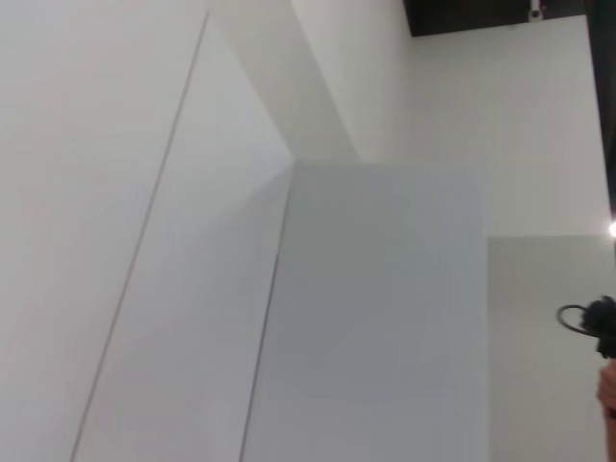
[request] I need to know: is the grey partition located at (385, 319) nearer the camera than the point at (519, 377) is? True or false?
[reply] true
